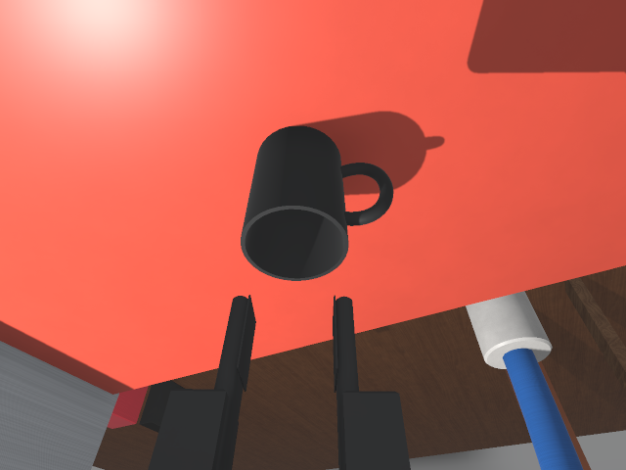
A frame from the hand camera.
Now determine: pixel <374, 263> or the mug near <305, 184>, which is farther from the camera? Pixel <374, 263>
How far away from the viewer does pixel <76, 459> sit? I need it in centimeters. 58.2 centimeters
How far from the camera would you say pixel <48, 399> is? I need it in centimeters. 57.3 centimeters
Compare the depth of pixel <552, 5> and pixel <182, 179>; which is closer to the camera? Pixel <552, 5>
